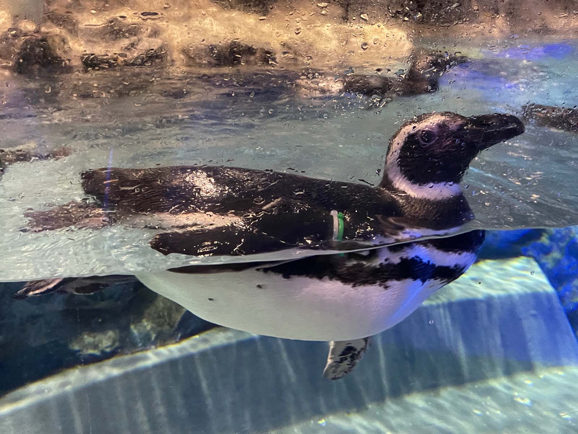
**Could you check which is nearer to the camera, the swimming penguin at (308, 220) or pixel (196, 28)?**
It's pixel (196, 28).

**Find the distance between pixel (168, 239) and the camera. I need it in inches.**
I'd say 24.2 in.

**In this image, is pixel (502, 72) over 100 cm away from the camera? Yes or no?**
no

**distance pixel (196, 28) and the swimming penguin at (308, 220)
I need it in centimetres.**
roughly 25.5 cm

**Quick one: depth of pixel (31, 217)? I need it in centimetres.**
Maybe 62.6 cm.

